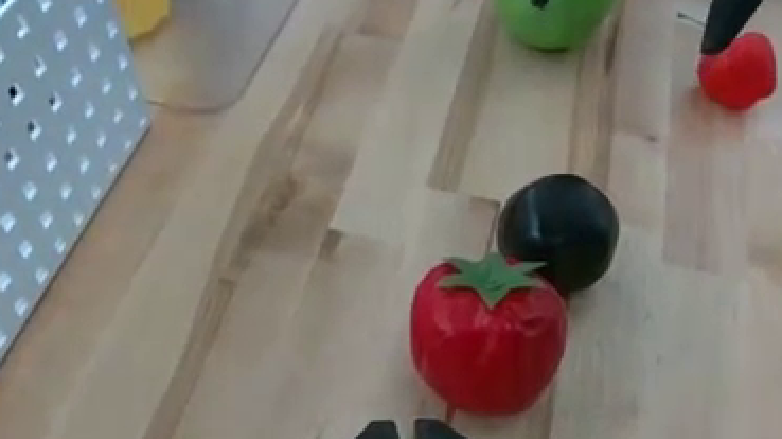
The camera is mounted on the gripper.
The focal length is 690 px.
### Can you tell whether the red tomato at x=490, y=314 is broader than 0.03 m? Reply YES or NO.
YES

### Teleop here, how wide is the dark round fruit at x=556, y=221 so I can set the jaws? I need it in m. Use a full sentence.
The width of the dark round fruit at x=556, y=221 is 0.055 m.

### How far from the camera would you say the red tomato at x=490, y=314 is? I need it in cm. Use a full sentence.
The red tomato at x=490, y=314 appears at a camera distance of 26.7 cm.

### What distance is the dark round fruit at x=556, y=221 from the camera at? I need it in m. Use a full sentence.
Seen from the camera, the dark round fruit at x=556, y=221 lies at a depth of 0.312 m.

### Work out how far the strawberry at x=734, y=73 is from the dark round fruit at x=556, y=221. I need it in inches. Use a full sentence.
The segment joining the strawberry at x=734, y=73 and the dark round fruit at x=556, y=221 has a length of 7.5 in.

